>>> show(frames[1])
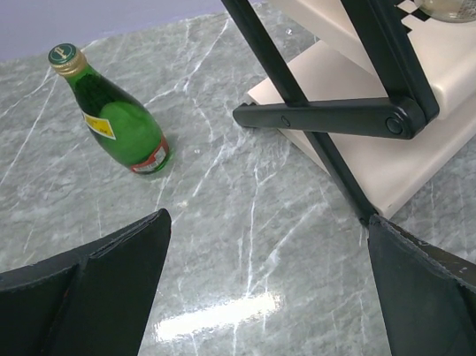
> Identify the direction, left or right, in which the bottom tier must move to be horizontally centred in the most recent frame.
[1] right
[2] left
2
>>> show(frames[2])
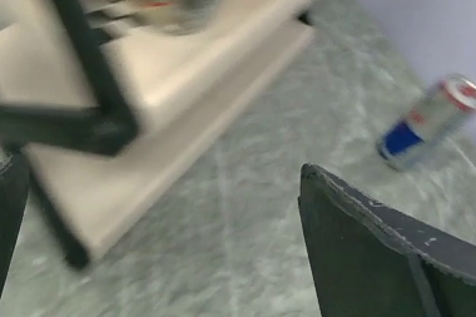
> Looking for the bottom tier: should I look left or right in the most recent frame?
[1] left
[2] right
1
